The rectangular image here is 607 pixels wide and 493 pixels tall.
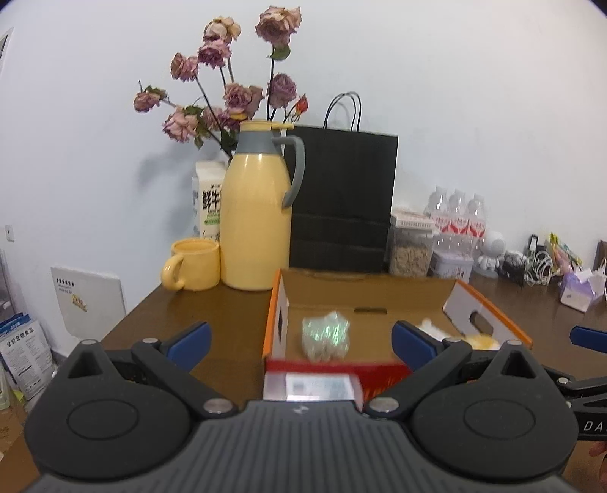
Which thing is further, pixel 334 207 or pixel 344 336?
pixel 334 207

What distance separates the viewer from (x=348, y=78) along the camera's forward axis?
0.629 metres

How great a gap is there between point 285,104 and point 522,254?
2.824 feet

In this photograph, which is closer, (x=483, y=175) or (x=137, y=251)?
(x=483, y=175)

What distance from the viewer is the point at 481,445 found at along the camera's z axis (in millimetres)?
39

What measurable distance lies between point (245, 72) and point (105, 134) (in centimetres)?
49.4

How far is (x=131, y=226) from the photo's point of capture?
774 millimetres

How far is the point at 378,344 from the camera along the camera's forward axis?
0.391m

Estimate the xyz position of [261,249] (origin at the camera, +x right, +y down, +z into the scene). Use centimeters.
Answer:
(-7.2, -0.8, 50.7)

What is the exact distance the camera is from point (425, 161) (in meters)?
0.684

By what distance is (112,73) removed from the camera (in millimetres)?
622

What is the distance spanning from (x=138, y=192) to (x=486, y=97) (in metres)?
1.081

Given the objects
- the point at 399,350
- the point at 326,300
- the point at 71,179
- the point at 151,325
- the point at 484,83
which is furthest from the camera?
the point at 71,179

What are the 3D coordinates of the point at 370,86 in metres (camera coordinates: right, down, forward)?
(0.178, -0.435, 0.633)

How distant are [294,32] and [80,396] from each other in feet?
1.694

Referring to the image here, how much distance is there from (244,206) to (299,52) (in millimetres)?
475

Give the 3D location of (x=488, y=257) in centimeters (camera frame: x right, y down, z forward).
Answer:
(54.7, 1.1, 70.6)

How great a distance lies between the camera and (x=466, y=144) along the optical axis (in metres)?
0.659

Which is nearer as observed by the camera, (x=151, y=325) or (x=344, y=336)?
(x=344, y=336)

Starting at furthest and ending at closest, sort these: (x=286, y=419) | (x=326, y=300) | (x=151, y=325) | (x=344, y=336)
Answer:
(x=326, y=300)
(x=151, y=325)
(x=344, y=336)
(x=286, y=419)

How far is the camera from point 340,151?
594 mm

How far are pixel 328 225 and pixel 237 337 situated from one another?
0.347 metres

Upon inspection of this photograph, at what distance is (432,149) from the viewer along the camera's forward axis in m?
0.673
